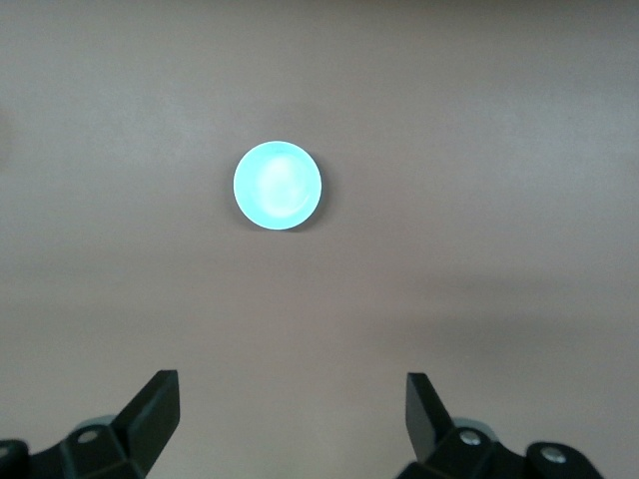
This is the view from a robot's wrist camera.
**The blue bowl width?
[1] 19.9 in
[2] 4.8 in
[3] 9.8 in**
2

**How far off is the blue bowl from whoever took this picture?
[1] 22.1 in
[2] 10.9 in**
1

